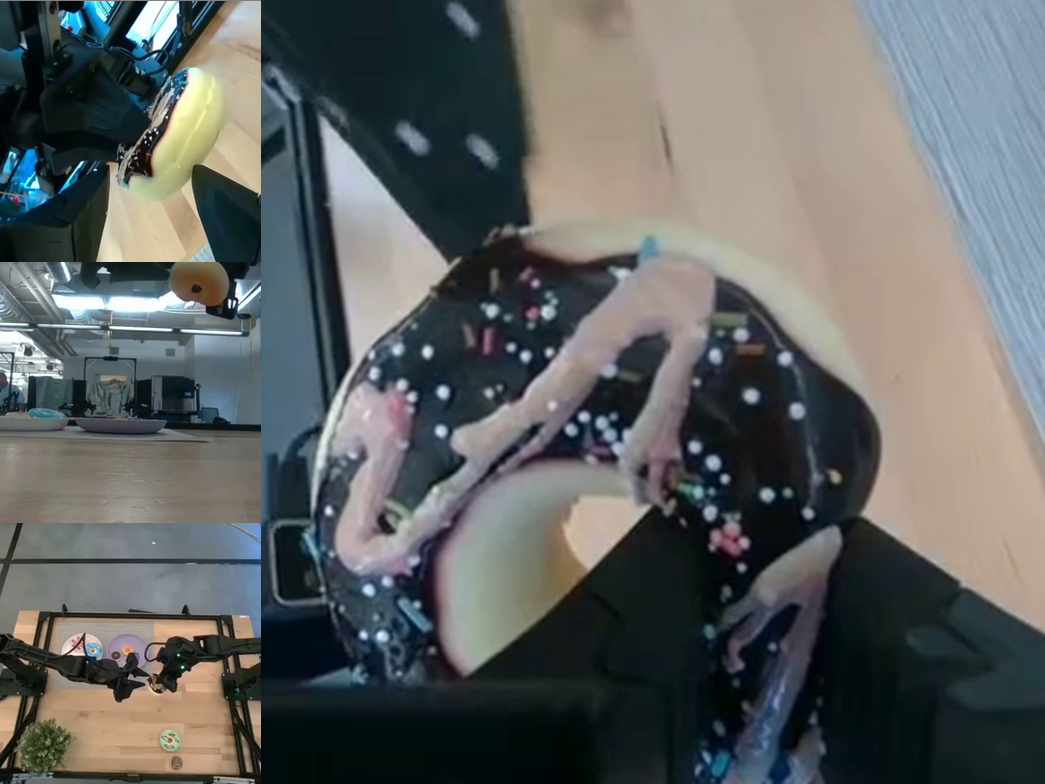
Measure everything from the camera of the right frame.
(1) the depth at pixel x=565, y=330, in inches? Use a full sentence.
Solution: The distance from the camera to pixel x=565, y=330 is 3.7 inches.
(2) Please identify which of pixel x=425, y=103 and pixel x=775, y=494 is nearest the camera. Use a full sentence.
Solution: Comparing pixel x=425, y=103 and pixel x=775, y=494, the smaller distance from the camera belongs to pixel x=775, y=494.
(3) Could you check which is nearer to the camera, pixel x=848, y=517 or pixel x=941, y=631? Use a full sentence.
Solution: Between pixel x=848, y=517 and pixel x=941, y=631, the one more in the foreground is pixel x=941, y=631.
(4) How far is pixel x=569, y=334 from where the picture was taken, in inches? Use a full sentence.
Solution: The distance from the camera to pixel x=569, y=334 is 3.7 inches.
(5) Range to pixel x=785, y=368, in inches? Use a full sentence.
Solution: The distance between the lens and pixel x=785, y=368 is 3.5 inches.
